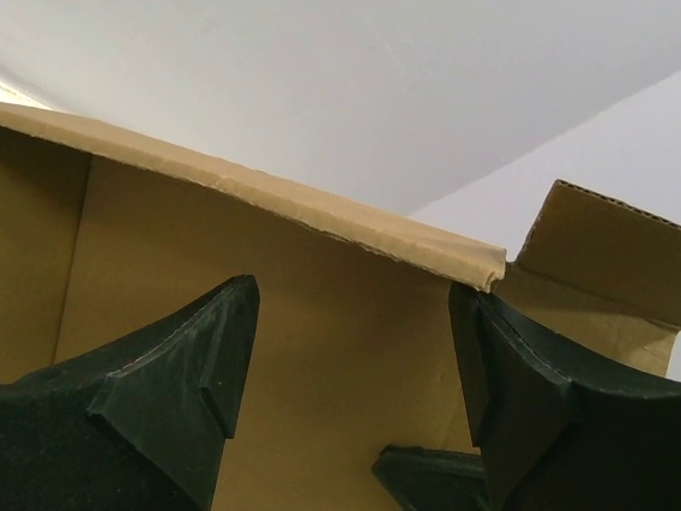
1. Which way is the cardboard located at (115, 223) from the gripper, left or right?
left
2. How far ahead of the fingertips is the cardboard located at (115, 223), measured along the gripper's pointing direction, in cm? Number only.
5.1
